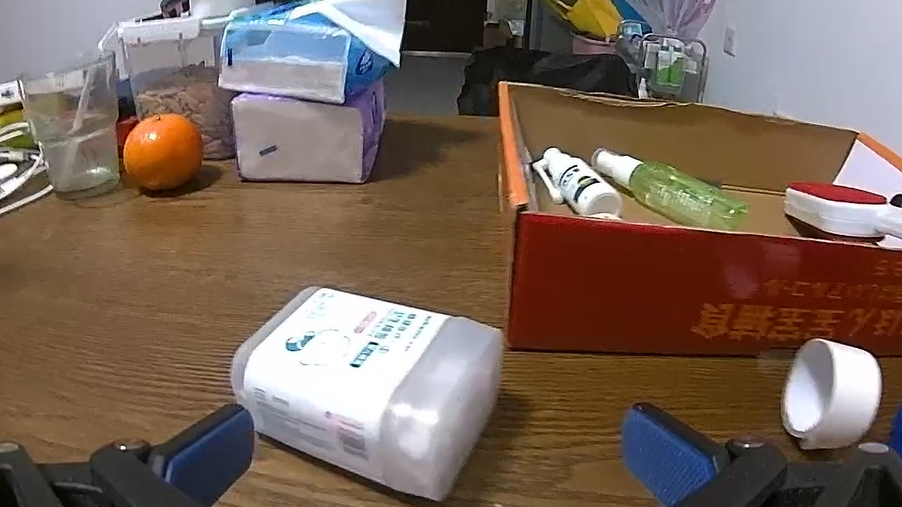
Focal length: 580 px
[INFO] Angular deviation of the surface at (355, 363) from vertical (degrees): 88
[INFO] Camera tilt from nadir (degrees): 60
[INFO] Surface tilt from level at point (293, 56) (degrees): 83
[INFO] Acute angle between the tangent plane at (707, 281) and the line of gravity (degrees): 4
